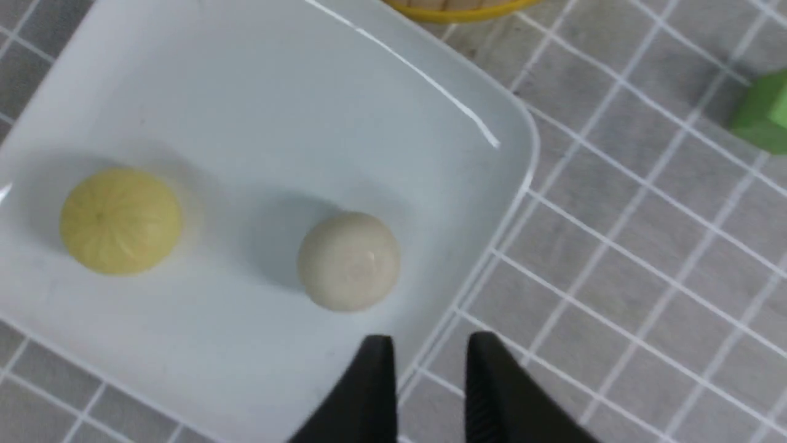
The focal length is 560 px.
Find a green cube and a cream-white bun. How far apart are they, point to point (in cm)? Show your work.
Green cube: at (766, 117), depth ≈ 27.9 cm
Cream-white bun: at (348, 260), depth ≈ 26.1 cm
Gap across the image ≈ 21.9 cm
Depth gap = 27.9 - 26.1 = 1.8 cm
Total distance = √(gap across the image² + depth gap²) = √(21.9² + 1.8²) = 22.0 cm
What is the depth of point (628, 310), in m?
0.31
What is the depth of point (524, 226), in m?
0.30
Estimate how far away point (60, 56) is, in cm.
27.9
